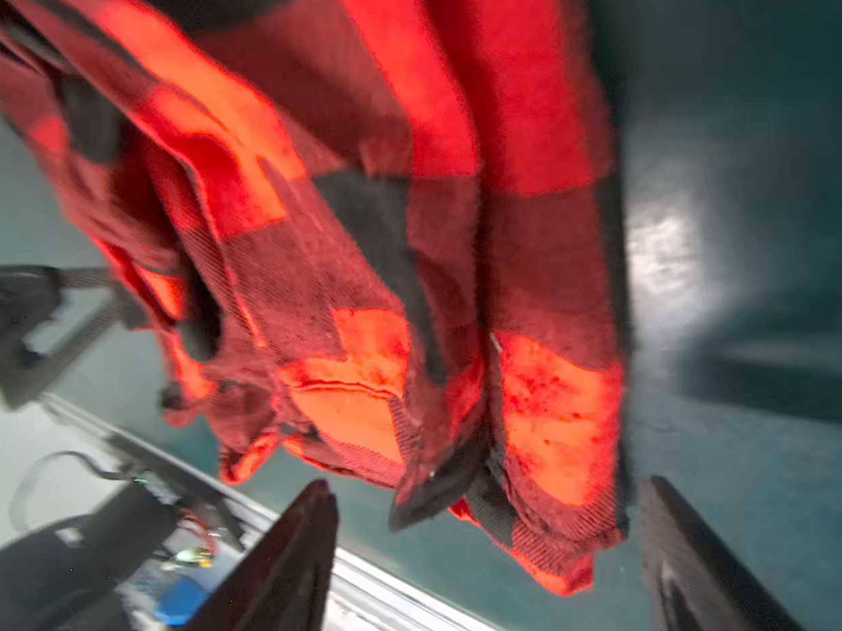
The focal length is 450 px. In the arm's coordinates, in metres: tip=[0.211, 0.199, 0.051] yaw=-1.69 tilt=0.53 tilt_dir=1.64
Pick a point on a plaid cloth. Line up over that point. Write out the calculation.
Plaid cloth: pixel (273, 50)
Going straight down, the gripper lands at: (519, 411)
Gap right in the picture ≈ -0.056 m
Gap up in the picture ≈ 0.076 m
Picture right, in the arm's axes = (cos(yaw), sin(yaw)) = (cos(-1.69), sin(-1.69)) = (-0.119, -0.993)
Picture up, in the arm's axes = (-sin(yaw), cos(yaw)) = (0.993, -0.119)
Move = gap right × picture right + gap up × picture up = -0.056 × (-0.119, -0.993) + 0.076 × (0.993, -0.119) = (0.082, 0.047) m
Target = tip + move = (0.211, 0.199) + (0.082, 0.047) = (0.293, 0.246) m
Distance to move = √(0.082² + 0.047²) = 0.095 m
Lined up before moving (within 0.02 m)? 0.095 ≥ 0.02, so no
